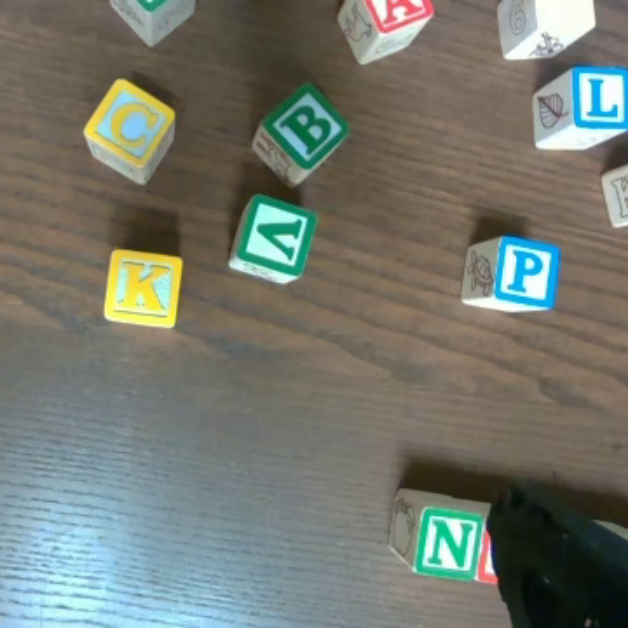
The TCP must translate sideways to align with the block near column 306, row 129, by 1.3 in right.
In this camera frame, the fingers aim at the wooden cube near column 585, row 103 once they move up.
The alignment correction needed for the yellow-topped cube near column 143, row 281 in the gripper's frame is 1.4 in left and 0.8 in down.
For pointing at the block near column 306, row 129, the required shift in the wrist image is up.
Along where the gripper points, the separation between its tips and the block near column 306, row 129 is 7.5 in.
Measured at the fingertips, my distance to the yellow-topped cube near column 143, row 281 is 6.2 in.
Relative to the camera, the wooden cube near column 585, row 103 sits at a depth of 10.5 in.
